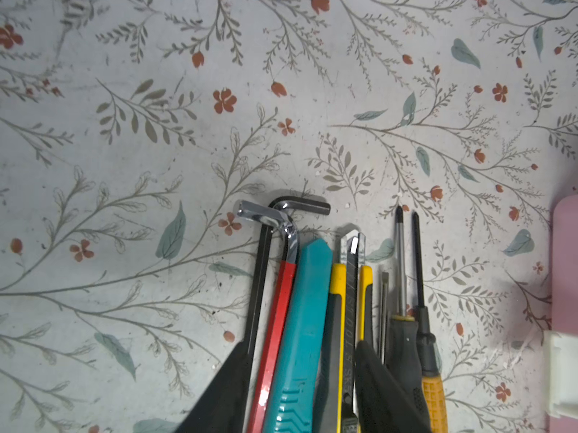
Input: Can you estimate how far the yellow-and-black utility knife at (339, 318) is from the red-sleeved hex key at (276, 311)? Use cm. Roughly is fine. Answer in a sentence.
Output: They're about 4 cm apart.
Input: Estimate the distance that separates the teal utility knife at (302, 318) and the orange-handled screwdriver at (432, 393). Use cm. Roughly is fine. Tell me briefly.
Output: 10 cm
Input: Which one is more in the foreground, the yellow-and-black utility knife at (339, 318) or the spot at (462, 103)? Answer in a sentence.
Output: The yellow-and-black utility knife at (339, 318) is nearer the lens.
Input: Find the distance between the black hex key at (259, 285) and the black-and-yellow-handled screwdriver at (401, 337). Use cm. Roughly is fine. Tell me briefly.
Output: approx 10 cm
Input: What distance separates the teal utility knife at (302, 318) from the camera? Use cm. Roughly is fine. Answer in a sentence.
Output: It's roughly 16 cm from the lens.
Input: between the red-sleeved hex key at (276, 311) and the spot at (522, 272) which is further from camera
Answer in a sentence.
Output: The spot at (522, 272) is further.
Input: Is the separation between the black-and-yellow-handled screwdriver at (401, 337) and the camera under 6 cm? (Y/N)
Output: N
